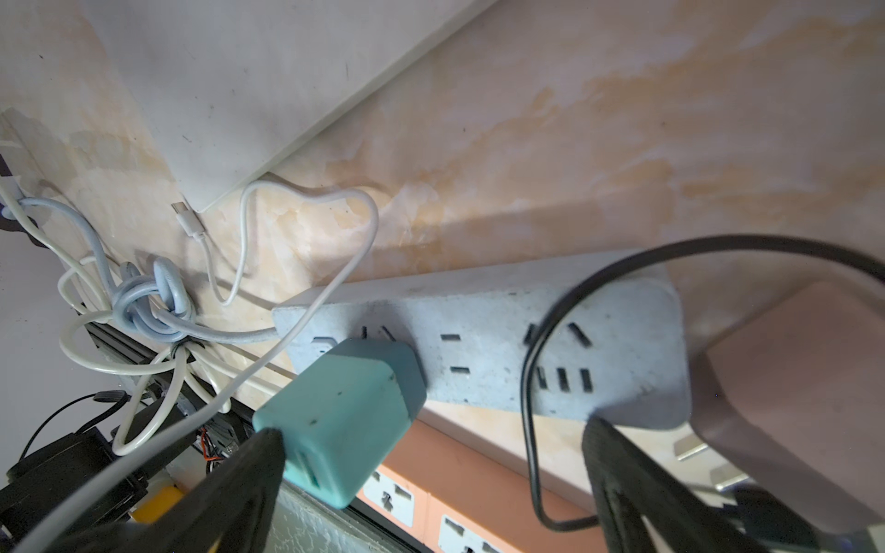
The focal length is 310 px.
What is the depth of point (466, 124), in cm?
10.6
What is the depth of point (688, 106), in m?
0.080
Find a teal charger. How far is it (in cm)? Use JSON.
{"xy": [342, 413], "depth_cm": 9.4}
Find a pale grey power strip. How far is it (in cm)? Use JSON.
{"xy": [613, 365], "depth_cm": 8.7}
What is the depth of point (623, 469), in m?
0.079
